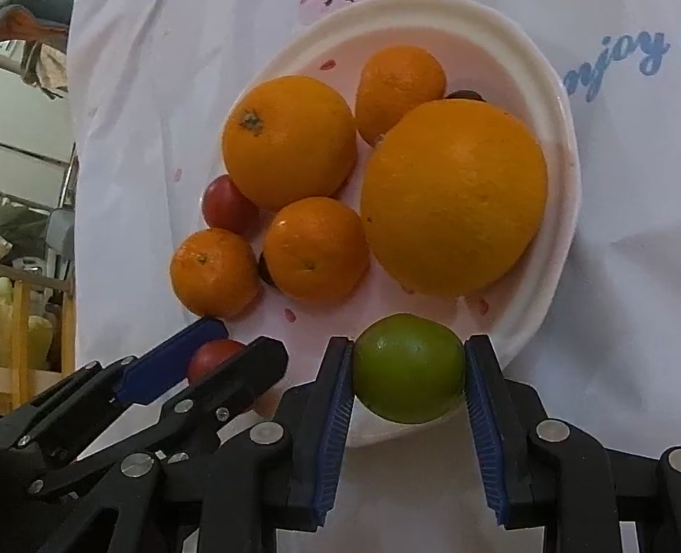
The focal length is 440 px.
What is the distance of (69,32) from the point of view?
0.37 metres

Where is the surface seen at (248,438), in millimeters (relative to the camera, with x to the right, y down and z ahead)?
(-18, 31, 80)

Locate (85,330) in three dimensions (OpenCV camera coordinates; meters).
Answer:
(-0.197, 0.044, 0.298)

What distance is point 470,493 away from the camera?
140 mm

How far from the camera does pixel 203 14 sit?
0.31m

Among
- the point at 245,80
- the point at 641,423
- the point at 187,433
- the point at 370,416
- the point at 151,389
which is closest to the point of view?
the point at 641,423

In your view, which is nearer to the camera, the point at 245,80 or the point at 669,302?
the point at 669,302

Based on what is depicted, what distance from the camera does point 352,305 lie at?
191 millimetres

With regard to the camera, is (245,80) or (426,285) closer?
(426,285)

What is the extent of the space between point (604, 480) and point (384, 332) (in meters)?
0.07

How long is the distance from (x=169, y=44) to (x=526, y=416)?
395 millimetres

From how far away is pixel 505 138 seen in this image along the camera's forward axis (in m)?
0.11

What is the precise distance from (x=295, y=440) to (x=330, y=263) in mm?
94

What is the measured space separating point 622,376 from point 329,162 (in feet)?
0.46

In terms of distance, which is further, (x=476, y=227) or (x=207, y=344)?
(x=207, y=344)

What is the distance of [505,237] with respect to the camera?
0.12 m

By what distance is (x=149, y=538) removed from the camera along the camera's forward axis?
0.191 feet

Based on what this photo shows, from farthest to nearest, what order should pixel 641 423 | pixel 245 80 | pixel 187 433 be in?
pixel 245 80, pixel 187 433, pixel 641 423

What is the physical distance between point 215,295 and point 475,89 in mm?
141

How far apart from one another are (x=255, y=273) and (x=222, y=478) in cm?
14.2

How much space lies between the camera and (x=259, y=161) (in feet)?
0.58

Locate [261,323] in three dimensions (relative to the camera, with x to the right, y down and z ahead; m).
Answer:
(-0.040, 0.024, 0.219)

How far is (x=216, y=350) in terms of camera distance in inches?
7.08
